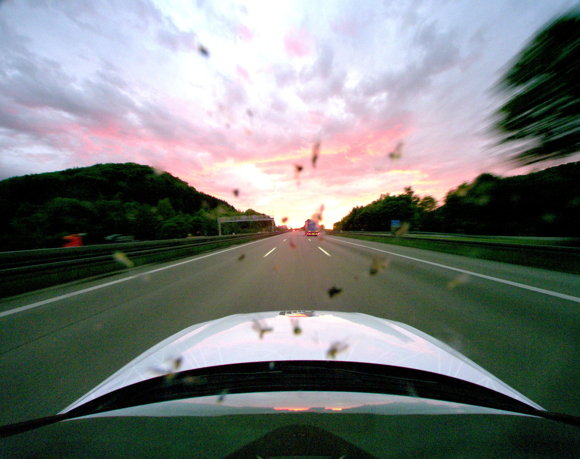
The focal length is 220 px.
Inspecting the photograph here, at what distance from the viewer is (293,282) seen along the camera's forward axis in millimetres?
6324

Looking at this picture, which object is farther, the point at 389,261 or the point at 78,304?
the point at 389,261

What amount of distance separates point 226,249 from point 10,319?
14335 millimetres

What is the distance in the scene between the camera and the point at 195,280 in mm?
6794

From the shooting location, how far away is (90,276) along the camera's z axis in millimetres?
8157

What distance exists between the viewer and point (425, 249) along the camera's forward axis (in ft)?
48.8

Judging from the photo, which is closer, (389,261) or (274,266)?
(274,266)

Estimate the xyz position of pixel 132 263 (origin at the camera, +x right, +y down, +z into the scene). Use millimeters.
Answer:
(-7968, 1703, 10712)

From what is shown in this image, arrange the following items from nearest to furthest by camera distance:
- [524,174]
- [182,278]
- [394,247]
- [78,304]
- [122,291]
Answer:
[78,304] < [122,291] < [182,278] < [394,247] < [524,174]

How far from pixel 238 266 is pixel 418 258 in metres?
8.72

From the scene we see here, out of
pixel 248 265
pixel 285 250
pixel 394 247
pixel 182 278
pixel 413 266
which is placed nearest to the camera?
pixel 182 278

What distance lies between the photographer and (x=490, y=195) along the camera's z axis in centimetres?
3956

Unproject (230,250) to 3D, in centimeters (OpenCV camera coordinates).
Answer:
(-516, 178, 1771)

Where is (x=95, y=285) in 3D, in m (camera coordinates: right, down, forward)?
(-5.86, 1.68, 6.42)

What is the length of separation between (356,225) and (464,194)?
3735 cm

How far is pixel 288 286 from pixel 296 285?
22 centimetres

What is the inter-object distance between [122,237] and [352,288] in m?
66.0

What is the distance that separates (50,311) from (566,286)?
38.0ft

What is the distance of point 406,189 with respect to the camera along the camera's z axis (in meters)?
64.8

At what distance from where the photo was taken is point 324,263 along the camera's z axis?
991cm

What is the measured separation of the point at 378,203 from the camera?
73.2 metres

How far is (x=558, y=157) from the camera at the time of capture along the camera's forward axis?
11.0m
